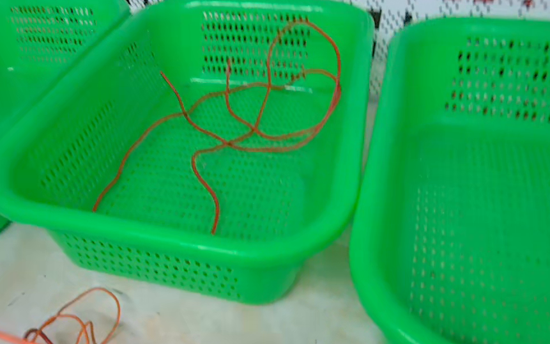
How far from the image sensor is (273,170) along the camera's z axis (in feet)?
1.423

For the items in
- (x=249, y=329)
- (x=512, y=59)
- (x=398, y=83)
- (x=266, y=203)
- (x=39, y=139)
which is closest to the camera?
(x=249, y=329)

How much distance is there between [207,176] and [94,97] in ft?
0.432

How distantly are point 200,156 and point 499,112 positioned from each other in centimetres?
30.7

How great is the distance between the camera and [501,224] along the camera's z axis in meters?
0.385

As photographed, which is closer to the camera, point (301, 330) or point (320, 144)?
point (301, 330)

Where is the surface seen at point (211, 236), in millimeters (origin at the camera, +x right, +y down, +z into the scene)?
(-38, 35, 241)

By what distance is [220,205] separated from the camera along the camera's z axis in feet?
1.294

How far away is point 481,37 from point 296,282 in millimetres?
294

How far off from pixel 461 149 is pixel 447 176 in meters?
0.046

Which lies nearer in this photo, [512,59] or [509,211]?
[509,211]

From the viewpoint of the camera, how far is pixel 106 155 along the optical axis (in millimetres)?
415

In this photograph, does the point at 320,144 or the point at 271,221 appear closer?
the point at 271,221

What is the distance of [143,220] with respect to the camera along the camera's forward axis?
1.247 feet

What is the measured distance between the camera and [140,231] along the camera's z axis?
0.242 meters

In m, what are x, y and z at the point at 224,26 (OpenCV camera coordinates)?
(-0.066, -0.164, 0.540)

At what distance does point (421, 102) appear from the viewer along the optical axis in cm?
48.4

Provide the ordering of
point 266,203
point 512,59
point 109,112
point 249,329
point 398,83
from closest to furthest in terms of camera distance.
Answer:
point 249,329, point 398,83, point 266,203, point 109,112, point 512,59

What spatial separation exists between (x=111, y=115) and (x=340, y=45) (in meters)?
0.260

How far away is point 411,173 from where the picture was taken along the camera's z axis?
17.10 inches

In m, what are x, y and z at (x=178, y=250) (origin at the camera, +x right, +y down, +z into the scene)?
(-0.056, 0.043, 0.239)

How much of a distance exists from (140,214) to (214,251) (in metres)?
0.177

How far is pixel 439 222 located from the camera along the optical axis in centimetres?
38.5
